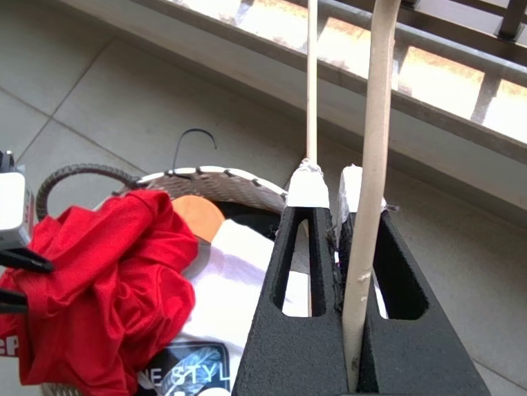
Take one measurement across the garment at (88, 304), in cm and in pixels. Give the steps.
Physical span ≈ 20.8 cm
Endpoints: (34, 383), (166, 194)
Span in the image = √((166 − 34)² + (383 − 194)²) = 231 px
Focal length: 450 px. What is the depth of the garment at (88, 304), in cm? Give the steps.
Distance = focal length × physical span ÷ span in the image = 450 × 20.8 ÷ 231 = 40.5 cm
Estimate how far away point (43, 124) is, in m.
1.059
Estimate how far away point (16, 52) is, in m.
1.151
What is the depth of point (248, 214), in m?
0.541
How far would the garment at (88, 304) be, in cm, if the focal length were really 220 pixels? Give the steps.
Distance = focal length × physical span ÷ span in the image = 220 × 20.8 ÷ 231 = 19.8 cm
